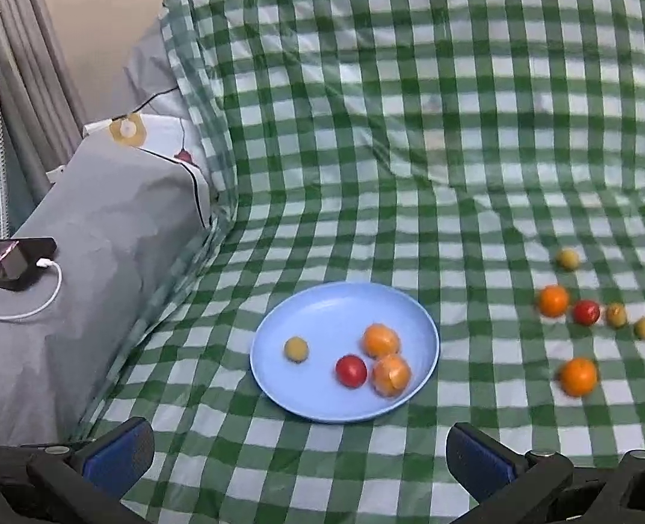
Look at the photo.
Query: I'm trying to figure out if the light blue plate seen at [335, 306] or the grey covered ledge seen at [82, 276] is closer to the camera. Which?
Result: The grey covered ledge
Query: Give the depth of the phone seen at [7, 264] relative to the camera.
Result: 41.8cm
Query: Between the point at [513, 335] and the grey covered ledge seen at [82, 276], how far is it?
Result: 48.5cm
